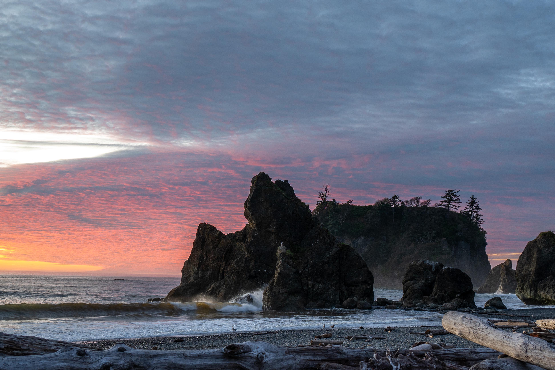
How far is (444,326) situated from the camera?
7514mm

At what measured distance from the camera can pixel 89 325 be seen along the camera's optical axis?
1720 cm

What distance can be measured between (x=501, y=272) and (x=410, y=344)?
69.5 m

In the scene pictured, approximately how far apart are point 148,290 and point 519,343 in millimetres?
60520

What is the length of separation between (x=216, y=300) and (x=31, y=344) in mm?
34928

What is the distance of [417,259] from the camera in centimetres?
5251

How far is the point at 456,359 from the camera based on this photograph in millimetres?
7067

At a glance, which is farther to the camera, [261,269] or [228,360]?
[261,269]

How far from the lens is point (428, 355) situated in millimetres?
6983

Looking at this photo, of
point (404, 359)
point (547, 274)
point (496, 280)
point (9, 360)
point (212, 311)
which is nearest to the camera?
point (9, 360)

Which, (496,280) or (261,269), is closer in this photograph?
(261,269)

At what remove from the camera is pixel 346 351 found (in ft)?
24.3

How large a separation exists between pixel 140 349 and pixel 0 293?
38.6 m

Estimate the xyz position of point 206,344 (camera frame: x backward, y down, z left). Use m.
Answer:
(-12.49, 4.50, 1.97)

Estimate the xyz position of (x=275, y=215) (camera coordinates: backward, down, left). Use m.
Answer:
(-40.88, 2.93, 0.12)

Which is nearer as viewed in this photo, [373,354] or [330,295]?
[373,354]

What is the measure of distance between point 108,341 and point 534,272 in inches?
1892

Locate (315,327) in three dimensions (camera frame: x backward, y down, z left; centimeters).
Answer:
(-1784, 583, -158)

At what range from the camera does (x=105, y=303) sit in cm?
3051

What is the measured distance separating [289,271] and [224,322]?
45.0 ft

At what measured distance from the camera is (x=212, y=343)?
12.8 m

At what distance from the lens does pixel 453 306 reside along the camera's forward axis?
104 feet

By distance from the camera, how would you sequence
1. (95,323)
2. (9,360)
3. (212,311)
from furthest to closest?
(212,311) > (95,323) > (9,360)
